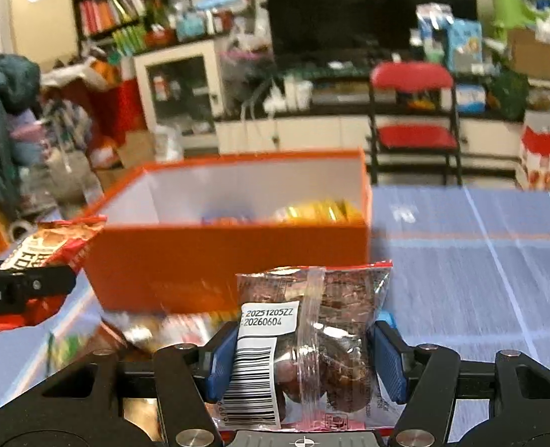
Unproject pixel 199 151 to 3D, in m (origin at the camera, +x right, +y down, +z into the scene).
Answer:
(-0.383, -0.367, 1.851)

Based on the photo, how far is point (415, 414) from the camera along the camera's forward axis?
6.1 cm

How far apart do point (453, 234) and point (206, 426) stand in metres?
0.42

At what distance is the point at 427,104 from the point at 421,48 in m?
0.26

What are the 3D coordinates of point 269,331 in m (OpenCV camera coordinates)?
(-0.002, 0.037, 0.124)

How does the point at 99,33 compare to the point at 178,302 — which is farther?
the point at 99,33

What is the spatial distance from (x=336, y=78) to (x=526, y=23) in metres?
1.00

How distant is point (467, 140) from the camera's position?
4.491ft

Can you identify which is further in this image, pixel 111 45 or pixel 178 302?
pixel 111 45

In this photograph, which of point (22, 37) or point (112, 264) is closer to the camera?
point (112, 264)

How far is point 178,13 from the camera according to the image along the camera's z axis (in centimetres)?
180.0

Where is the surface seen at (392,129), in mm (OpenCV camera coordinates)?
(420, -346, 1282)

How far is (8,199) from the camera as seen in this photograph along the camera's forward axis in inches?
51.17

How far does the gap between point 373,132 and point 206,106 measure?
929 mm

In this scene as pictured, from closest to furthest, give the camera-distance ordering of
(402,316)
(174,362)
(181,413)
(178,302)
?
(181,413)
(174,362)
(402,316)
(178,302)

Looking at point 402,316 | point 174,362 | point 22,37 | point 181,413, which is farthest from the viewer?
point 22,37

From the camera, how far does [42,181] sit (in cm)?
137.3

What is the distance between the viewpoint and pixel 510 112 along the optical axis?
4.072 ft

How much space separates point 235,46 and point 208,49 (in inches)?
5.19

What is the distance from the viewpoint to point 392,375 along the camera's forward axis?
9.6cm

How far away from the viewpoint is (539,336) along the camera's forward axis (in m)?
0.26

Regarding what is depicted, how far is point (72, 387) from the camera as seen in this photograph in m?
0.07

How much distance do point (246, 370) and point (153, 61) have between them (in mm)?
1946
